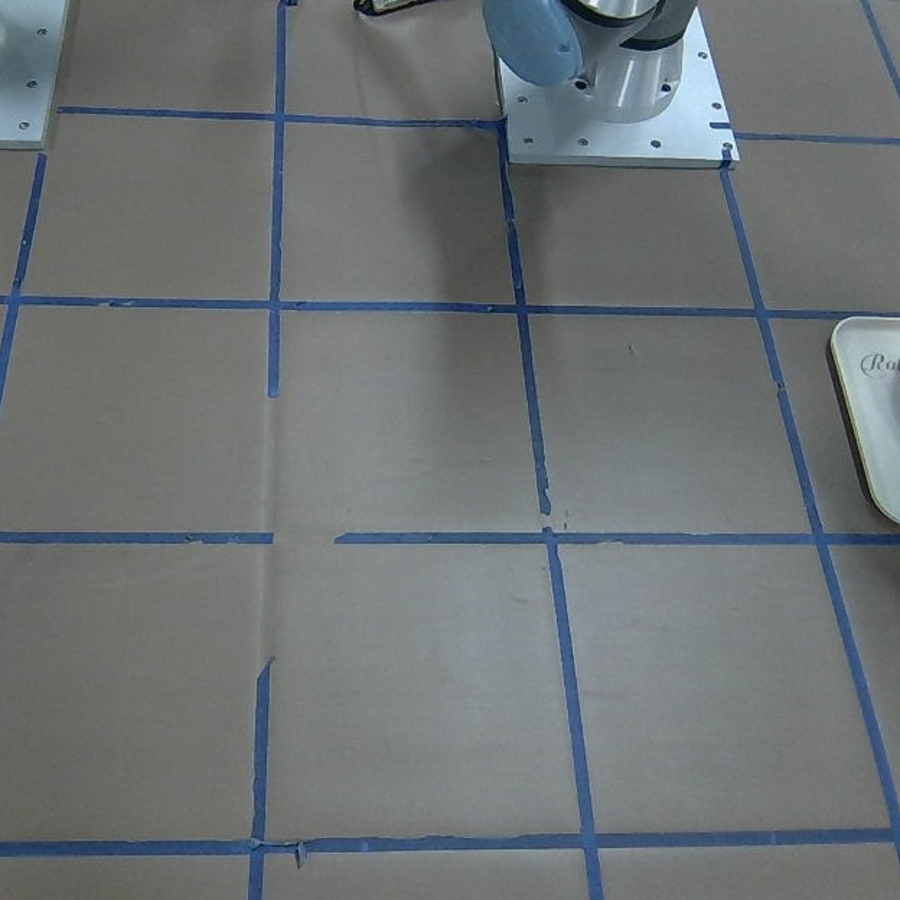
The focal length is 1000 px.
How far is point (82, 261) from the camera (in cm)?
98.8
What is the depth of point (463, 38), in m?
1.163
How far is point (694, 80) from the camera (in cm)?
113.4
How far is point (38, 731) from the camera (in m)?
0.768
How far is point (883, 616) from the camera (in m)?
0.843
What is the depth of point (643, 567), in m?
0.857
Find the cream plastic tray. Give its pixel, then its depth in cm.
(890, 424), 93.6 cm
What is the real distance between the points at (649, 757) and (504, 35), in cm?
64.1
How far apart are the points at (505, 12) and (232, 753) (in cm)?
67.9
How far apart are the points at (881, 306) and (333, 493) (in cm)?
58.2
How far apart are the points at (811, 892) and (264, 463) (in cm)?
53.4
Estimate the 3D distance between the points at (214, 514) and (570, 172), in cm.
53.6
